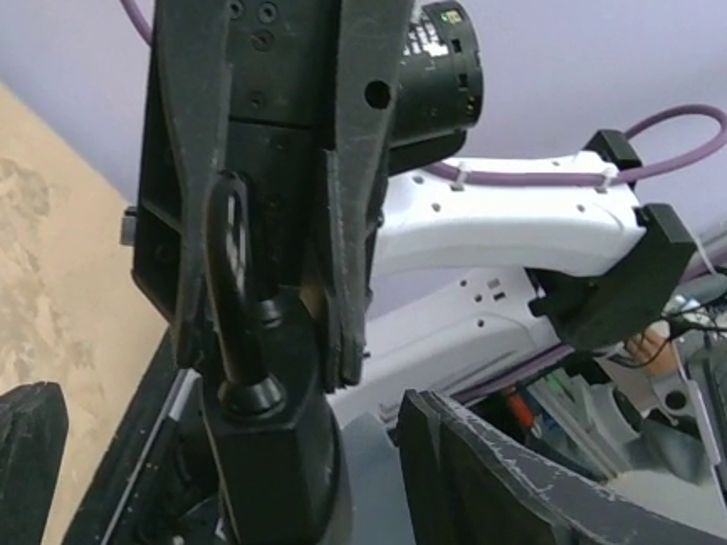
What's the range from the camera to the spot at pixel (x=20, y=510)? 0.115 m.
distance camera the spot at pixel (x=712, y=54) 0.698 m.
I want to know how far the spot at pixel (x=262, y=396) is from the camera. 0.134 m.
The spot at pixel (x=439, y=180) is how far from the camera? 0.404 m.
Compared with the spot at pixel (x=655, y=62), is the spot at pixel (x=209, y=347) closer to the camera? Yes.
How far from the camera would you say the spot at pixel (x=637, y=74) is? 0.713 m.
